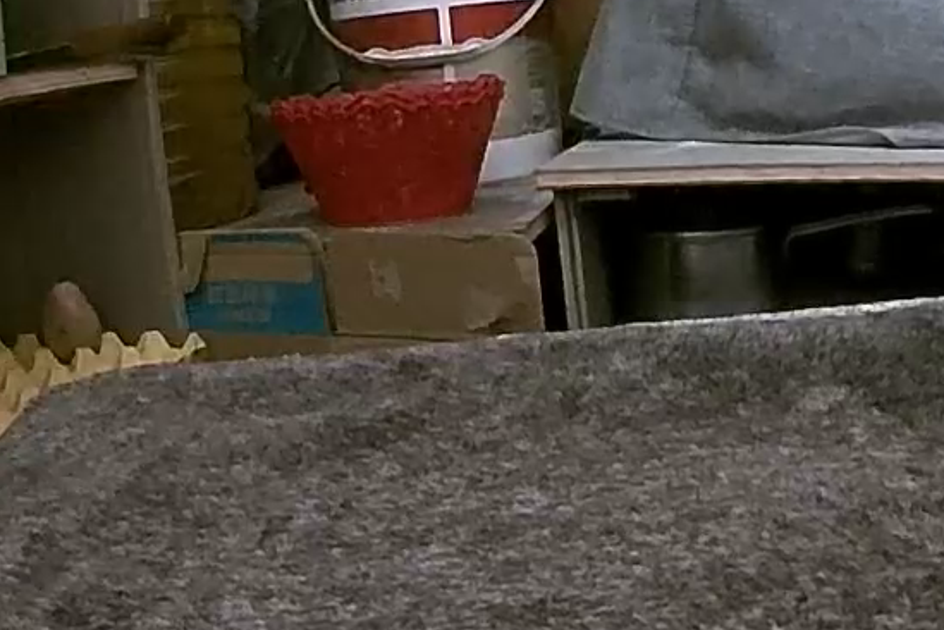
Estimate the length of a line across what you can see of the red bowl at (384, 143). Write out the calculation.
Actual size ≈ 18.9 cm
Opposite edges: (295, 163), (490, 140)
Size in the image = √((490 - 295)² + (163 - 140)²) = 196 px
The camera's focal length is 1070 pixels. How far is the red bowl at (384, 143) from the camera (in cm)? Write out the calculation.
Distance from the camera = focal length × actual size / size in the image = 1070 × 18.9 / 196 = 103.2 cm
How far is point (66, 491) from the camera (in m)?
0.474
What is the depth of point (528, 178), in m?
1.158
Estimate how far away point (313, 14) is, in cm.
119.2
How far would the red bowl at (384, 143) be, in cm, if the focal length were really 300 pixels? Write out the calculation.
Distance from the camera = focal length × actual size / size in the image = 300 × 18.9 / 196 = 28.9 cm
